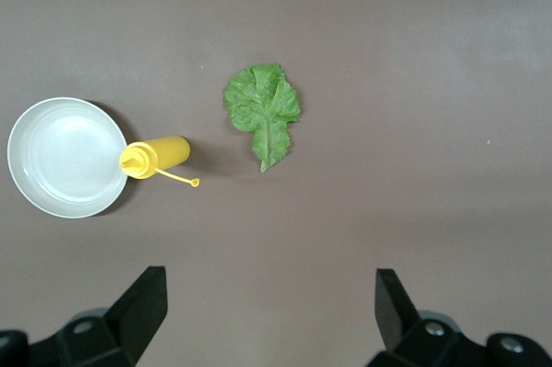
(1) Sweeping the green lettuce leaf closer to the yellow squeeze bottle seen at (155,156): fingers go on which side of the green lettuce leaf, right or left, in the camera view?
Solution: Right.
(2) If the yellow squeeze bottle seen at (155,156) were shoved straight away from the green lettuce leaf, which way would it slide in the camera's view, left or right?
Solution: Left.
